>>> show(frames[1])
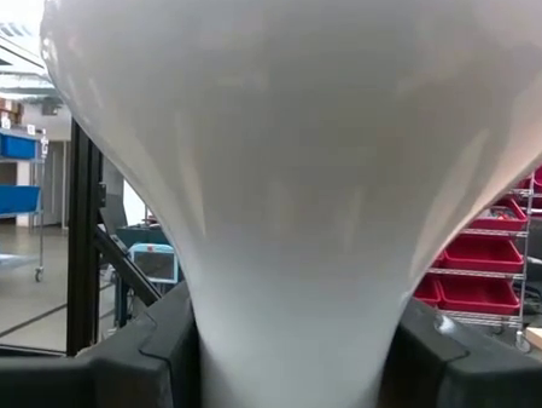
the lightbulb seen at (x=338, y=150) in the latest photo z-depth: 5.2 cm
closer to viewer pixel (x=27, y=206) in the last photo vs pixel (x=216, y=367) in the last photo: pixel (x=216, y=367) in the last photo
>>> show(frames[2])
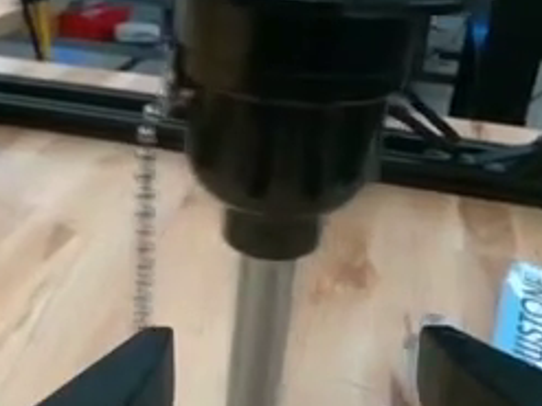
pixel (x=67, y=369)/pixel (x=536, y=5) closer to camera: pixel (x=67, y=369)
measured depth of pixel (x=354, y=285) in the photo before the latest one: 6.4 cm
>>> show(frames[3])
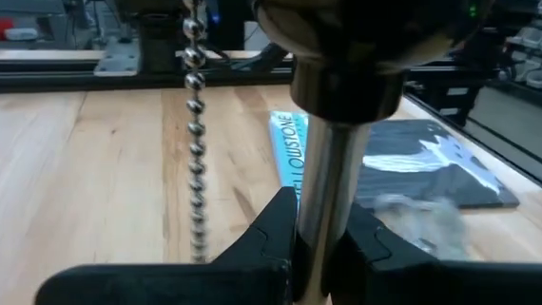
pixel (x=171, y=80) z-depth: 43.0 cm
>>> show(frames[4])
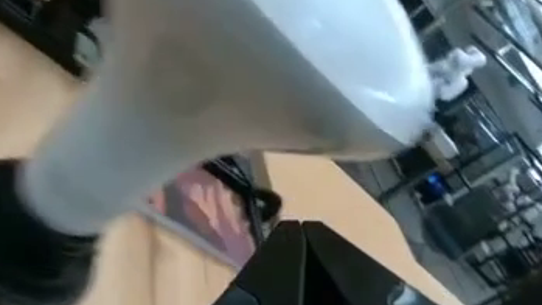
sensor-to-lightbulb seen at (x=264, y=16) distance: 8.6 cm
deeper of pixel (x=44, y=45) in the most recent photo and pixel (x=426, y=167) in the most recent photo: pixel (x=426, y=167) in the most recent photo
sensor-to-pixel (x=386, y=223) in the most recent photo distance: 143.5 cm
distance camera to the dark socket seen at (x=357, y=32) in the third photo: 4.9 cm
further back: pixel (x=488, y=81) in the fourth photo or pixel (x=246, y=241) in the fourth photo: pixel (x=488, y=81) in the fourth photo
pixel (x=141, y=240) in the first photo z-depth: 230.1 cm
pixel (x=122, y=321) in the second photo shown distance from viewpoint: 36.2 cm
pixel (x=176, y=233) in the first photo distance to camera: 6.7 cm
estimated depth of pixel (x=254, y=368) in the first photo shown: 7.0 cm
